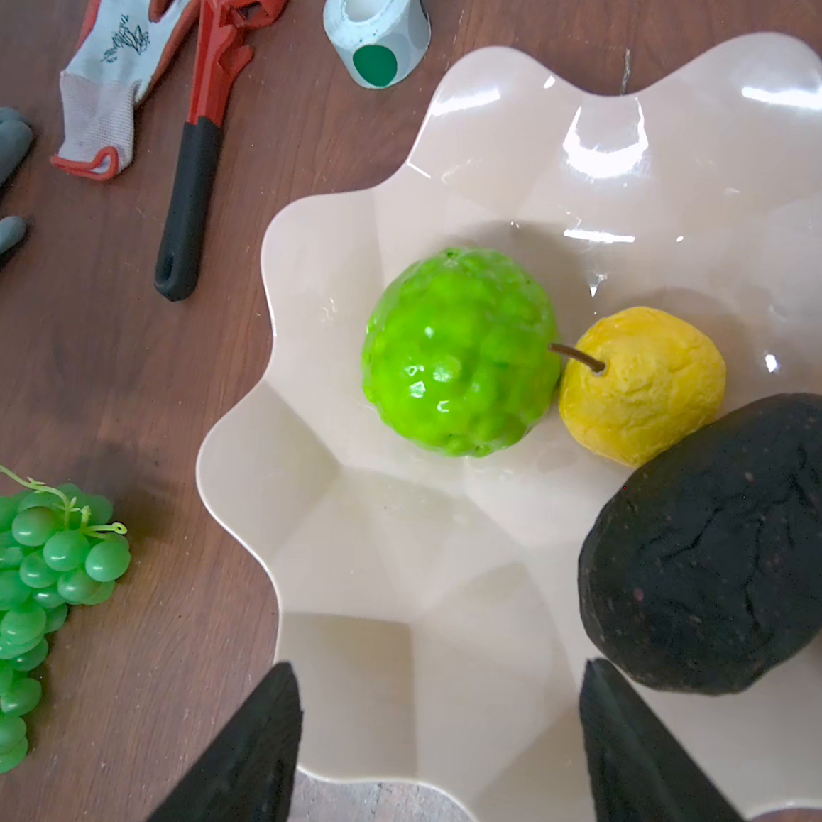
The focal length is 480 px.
1. With respect to the gripper's fingertips, which is farther: the yellow lemon or the white tape roll?
the white tape roll
2. Select the object farther from the gripper's fingertips: the dark avocado or the fruit bowl at (x=678, y=196).
the fruit bowl
3. If the gripper moves 40 millimetres forward, will its fingertips undershoot the bumpy lime-green ball?
yes
4. Keeping the bumpy lime-green ball where it is, which way must the fruit bowl at (x=678, y=196) be moved to reach it, right or left?
left
5. in the photo, does the white tape roll have to go down or up to get to the bumpy lime-green ball?
down
